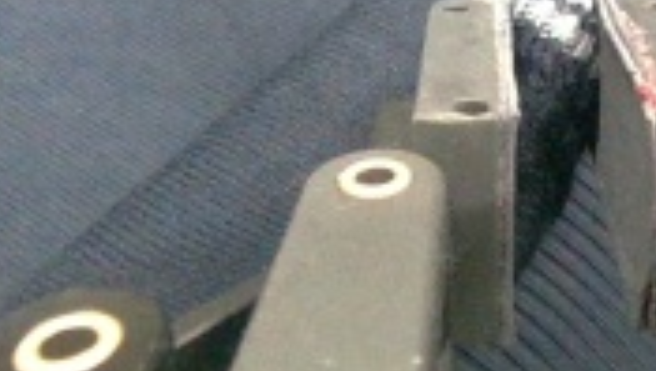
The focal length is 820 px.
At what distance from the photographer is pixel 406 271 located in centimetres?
6.6

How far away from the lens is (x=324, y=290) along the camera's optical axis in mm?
66

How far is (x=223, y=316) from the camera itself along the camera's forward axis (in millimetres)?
77

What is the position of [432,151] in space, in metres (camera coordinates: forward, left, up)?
(0.084, -0.011, 0.003)

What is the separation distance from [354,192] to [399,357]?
22 millimetres

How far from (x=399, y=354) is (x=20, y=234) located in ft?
0.394

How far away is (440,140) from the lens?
84 mm

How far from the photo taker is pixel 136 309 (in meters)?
0.070

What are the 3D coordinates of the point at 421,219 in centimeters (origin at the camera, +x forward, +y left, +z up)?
(7.2, -0.8, -0.3)

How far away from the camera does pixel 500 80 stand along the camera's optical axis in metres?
0.090

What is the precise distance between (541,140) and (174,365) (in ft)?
0.200

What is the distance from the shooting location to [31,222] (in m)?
0.165

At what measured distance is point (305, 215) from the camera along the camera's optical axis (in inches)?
2.96

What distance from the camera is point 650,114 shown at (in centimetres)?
8.1

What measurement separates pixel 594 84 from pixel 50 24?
0.410 feet

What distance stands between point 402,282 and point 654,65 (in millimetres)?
45

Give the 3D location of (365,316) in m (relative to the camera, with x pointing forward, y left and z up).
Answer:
(0.063, -0.003, -0.010)
